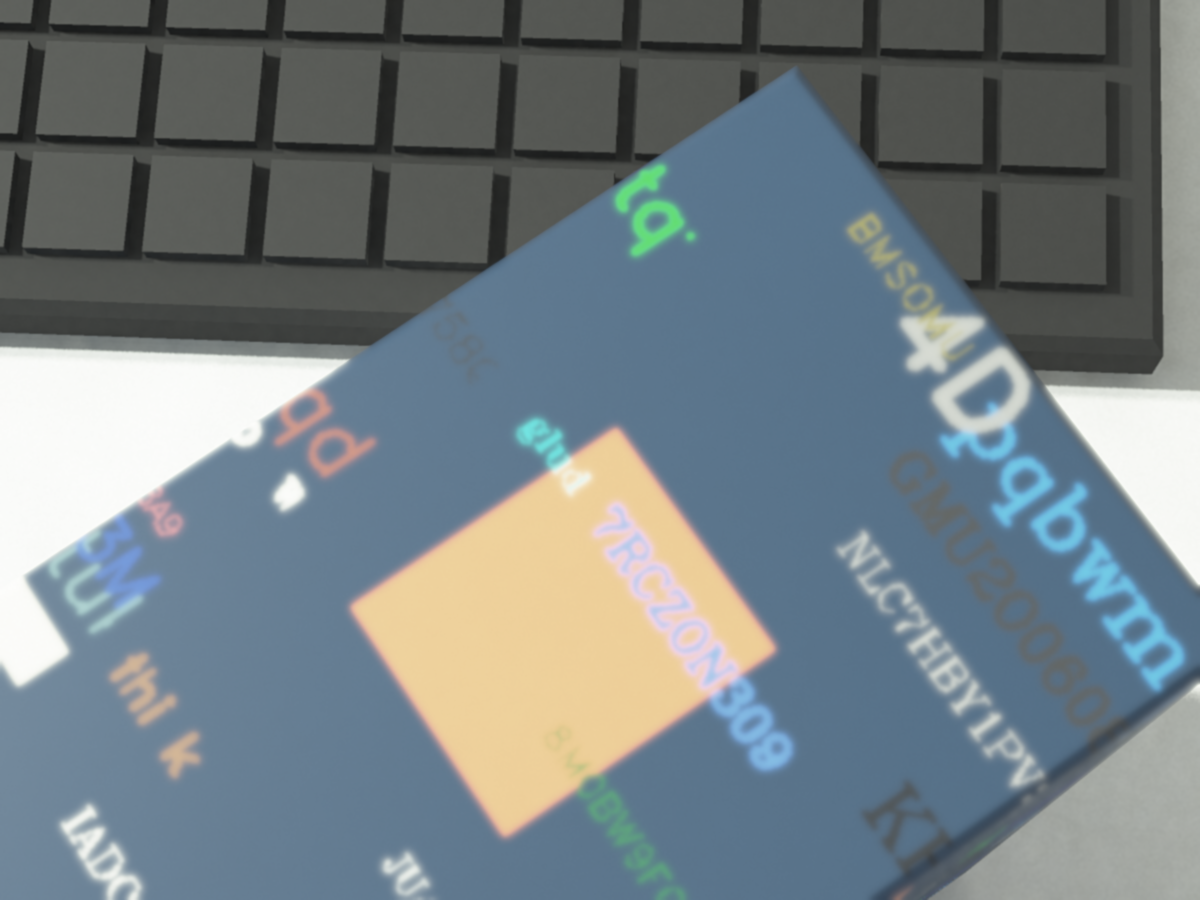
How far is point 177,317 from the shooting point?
37.5cm

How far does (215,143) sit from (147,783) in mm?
220

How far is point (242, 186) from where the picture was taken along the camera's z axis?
1.230 ft

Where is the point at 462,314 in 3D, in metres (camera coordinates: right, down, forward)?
(-0.010, -0.010, 0.181)

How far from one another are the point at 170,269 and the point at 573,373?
0.207 meters

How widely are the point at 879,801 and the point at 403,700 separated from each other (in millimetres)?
35

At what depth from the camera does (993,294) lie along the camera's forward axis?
368 millimetres

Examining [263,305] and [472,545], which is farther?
[263,305]

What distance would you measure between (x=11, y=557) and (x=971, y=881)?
158 mm

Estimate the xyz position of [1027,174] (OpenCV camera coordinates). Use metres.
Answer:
(0.067, -0.043, 0.373)

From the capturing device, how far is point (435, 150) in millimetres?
377

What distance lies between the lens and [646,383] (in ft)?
0.587

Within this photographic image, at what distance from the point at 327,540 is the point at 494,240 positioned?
0.201 meters

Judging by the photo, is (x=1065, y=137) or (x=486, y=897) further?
(x=1065, y=137)

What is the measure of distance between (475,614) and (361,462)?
0.048 ft

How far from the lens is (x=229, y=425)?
0.383 metres

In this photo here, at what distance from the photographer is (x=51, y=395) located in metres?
0.385

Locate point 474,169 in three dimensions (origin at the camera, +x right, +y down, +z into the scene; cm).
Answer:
(-2.0, -4.4, 37.4)

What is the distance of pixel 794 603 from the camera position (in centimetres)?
17.4

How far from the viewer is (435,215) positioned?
0.372 m
